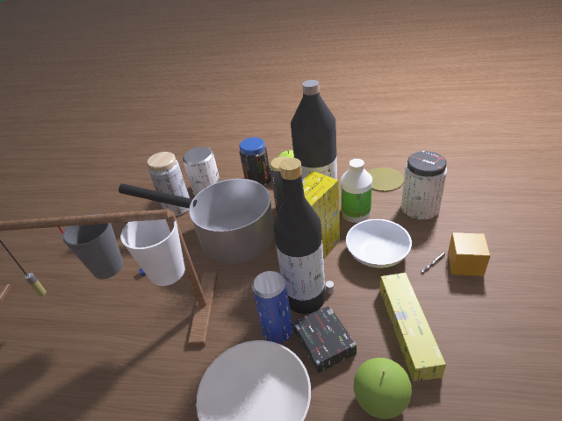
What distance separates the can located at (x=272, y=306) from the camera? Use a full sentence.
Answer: The distance from the camera to the can located at (x=272, y=306) is 63.4 centimetres.
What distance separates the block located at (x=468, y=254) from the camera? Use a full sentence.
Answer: The distance from the camera to the block located at (x=468, y=254) is 73.6 centimetres.
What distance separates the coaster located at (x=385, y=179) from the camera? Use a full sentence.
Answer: The distance from the camera to the coaster located at (x=385, y=179) is 101.0 centimetres.
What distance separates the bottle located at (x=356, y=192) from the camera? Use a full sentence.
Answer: The distance from the camera to the bottle located at (x=356, y=192) is 85.7 centimetres.
